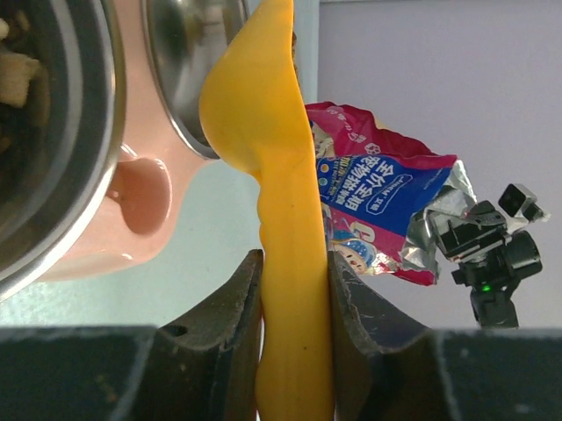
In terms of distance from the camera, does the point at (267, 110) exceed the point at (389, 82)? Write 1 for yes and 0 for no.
0

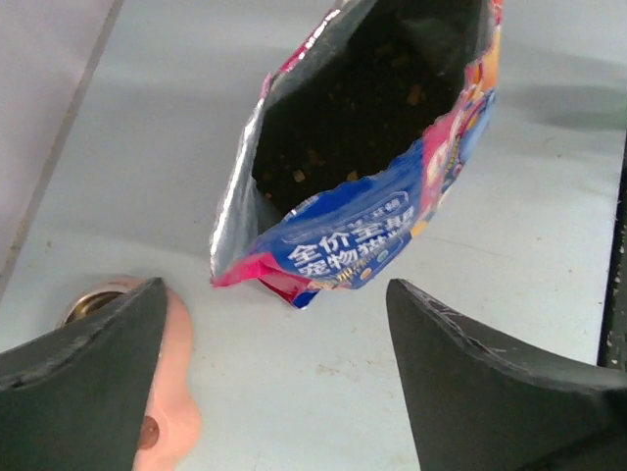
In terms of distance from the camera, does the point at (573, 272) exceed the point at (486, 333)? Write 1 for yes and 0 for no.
1

